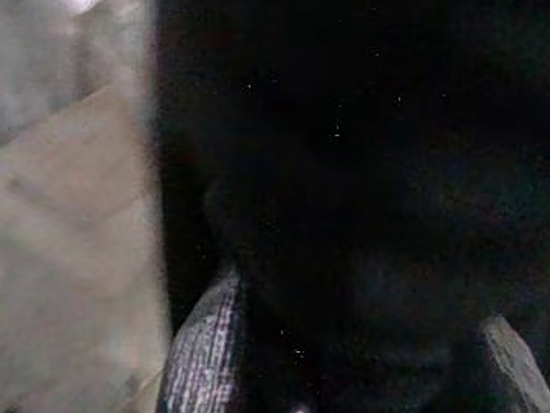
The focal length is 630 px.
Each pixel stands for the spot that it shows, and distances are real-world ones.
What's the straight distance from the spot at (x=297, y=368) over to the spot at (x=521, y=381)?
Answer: Approx. 2.2 cm.
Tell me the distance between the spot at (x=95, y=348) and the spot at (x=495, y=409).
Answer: Approx. 83.6 cm.
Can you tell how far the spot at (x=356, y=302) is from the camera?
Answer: Approx. 6.1 cm.
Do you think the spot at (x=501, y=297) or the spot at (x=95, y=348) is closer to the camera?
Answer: The spot at (x=501, y=297).
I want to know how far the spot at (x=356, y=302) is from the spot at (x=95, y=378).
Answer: Approx. 83.5 cm.
